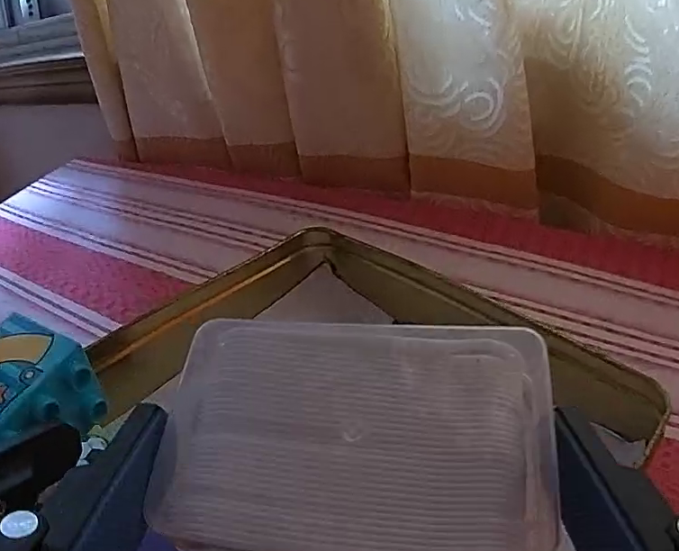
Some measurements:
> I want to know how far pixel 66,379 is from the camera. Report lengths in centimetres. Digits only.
14.7
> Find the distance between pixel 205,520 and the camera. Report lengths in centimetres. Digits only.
9.6
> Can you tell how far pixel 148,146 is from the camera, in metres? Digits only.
0.512
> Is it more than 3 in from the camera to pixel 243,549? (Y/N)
Y
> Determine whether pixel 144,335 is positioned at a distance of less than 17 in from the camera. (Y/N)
Y
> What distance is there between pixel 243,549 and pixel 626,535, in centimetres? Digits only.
6.7
